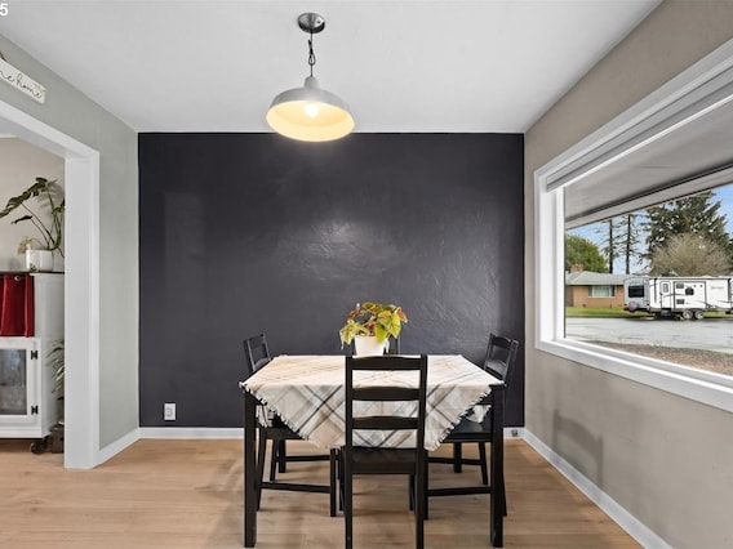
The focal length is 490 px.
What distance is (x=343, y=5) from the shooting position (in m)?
2.35

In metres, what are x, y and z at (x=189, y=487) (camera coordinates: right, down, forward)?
(-1.14, 1.37, 3.15)

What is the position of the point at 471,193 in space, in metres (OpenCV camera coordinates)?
(0.91, -0.70, 4.26)

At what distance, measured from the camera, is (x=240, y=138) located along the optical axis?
14.0 feet

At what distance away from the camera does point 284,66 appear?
298 cm

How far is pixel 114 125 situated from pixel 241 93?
1.20m

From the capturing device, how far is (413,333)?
166 inches

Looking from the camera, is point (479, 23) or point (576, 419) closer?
point (479, 23)

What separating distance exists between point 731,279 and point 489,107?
2.07 meters

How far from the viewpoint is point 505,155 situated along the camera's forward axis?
14.0ft

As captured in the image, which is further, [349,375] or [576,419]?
[576,419]

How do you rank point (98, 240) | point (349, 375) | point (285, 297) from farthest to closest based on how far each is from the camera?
point (285, 297) → point (98, 240) → point (349, 375)

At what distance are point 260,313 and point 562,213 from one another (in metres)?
2.60

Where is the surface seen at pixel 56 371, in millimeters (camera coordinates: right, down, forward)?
(-2476, 777, 3893)

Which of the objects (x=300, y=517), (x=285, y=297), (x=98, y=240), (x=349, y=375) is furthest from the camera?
(x=285, y=297)

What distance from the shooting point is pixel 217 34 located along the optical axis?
2613 mm

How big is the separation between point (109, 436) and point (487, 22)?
3.80m

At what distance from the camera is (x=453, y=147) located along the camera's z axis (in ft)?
14.0

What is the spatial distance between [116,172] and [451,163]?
2749mm

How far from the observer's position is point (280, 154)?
426 cm

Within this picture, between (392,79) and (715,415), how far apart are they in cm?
252

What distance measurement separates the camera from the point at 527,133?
4.20 m

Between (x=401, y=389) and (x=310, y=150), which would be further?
(x=310, y=150)
